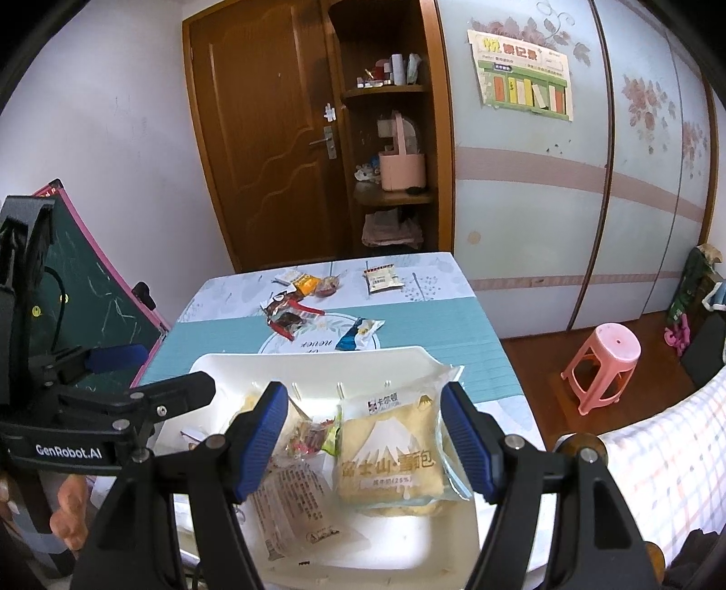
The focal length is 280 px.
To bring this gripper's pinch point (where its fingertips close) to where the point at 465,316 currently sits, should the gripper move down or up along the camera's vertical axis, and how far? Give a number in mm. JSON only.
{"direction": "up", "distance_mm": 30}

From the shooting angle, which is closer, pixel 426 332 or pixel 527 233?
pixel 426 332

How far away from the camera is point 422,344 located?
1.397 feet

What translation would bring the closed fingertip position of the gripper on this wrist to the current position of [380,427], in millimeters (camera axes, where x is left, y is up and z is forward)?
(-15, -75, 126)

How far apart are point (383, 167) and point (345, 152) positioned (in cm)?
48.8

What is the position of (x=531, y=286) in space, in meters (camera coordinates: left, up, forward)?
(-0.762, 0.121, 1.095)

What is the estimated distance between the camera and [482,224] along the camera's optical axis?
0.94 meters

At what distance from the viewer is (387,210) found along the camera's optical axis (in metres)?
1.47

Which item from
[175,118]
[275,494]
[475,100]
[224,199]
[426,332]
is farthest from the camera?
[224,199]

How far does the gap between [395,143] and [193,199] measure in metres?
1.17

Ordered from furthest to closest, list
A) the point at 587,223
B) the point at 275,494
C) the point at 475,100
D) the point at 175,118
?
the point at 175,118 > the point at 587,223 > the point at 475,100 > the point at 275,494

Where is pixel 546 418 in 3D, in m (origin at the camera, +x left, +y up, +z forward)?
(-0.761, -0.437, 0.908)

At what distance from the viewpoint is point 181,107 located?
100.2 cm

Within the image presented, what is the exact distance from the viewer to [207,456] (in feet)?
0.22

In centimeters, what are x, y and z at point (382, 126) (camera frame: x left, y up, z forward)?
(-7.3, 70.5, 88.2)

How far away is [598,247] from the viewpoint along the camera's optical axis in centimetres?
93.3

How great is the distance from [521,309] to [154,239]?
1791 millimetres

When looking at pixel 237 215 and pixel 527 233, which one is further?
pixel 237 215

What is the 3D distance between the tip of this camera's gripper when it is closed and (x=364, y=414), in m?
0.17

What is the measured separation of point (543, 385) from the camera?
1.04 m

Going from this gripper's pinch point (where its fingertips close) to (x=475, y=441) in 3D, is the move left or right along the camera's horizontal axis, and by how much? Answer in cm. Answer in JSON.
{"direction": "right", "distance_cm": 3.5}

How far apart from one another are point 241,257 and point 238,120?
36.55 inches

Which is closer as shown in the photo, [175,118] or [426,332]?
[426,332]

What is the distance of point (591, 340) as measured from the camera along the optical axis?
844 millimetres

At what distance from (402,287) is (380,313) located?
9.1cm

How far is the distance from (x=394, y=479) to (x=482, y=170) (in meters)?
0.96

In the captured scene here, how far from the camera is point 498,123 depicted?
69.6cm
